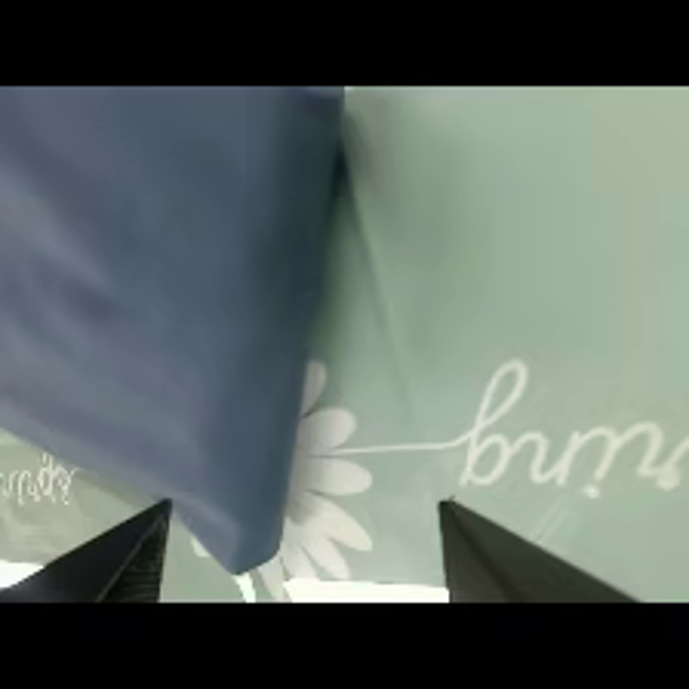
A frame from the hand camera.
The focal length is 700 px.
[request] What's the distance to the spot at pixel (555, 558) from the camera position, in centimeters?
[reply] 15.3 centimeters
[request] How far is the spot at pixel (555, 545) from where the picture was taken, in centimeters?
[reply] 21.9 centimeters
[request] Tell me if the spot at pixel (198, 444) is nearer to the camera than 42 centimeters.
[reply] Yes
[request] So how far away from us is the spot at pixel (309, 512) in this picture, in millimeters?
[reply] 280 millimeters
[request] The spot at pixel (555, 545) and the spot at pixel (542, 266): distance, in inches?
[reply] 3.4 inches
